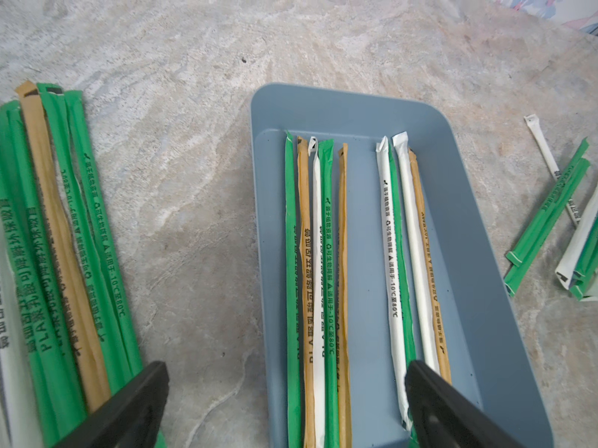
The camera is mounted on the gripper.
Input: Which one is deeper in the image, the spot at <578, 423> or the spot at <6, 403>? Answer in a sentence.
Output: Checking the spot at <6, 403> against the spot at <578, 423>, the farther from the camera turns out to be the spot at <578, 423>.
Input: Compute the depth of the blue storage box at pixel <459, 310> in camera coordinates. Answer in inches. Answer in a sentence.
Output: Seen from the camera, the blue storage box at pixel <459, 310> lies at a depth of 8.7 inches.
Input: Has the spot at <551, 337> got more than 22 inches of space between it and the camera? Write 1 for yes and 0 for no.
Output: 0
